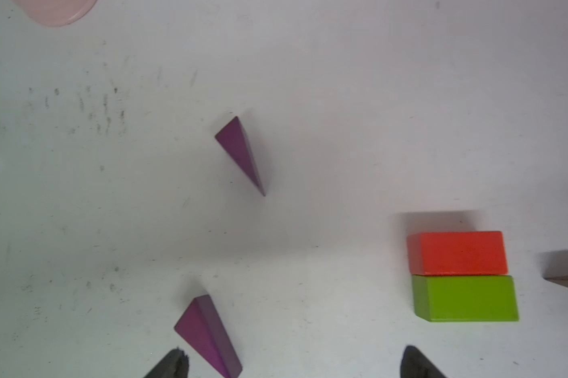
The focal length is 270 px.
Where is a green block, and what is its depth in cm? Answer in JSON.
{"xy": [463, 298], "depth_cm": 19.2}
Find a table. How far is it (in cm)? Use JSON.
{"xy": [330, 76], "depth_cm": 26.2}
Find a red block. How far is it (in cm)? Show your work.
Pixel: (458, 252)
Edges: (457, 232), (458, 275)
Apparent size = sqrt((458 - 457)^2 + (275 - 232)^2) = 43 px
Actual size: about 2.9 cm
Depth = focal length * actual size / apparent size = 270 * 2.9 / 43 = 18.2 cm
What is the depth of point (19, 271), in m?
0.25
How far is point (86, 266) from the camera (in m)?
0.24
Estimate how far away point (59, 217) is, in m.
0.25
